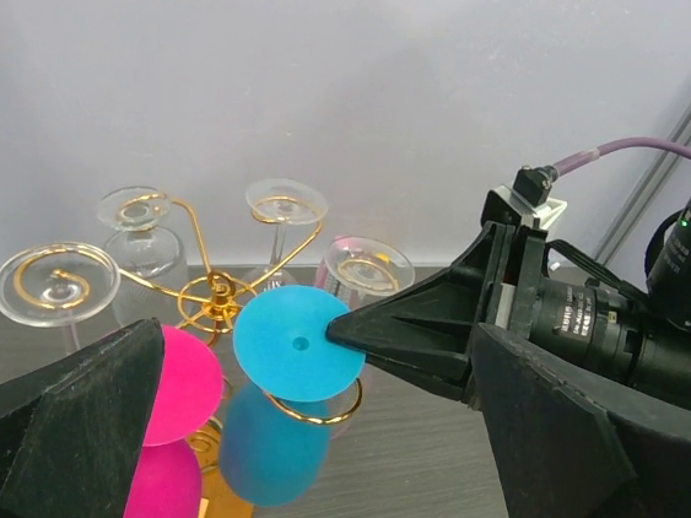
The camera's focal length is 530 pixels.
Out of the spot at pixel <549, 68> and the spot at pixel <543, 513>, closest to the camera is the spot at pixel <543, 513>.
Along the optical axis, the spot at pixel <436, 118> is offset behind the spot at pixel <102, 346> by 707 mm.
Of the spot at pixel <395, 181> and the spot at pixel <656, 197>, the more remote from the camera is the spot at pixel <656, 197>.
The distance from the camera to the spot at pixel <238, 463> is 352 mm.
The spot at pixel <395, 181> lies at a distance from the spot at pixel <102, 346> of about 788 mm.
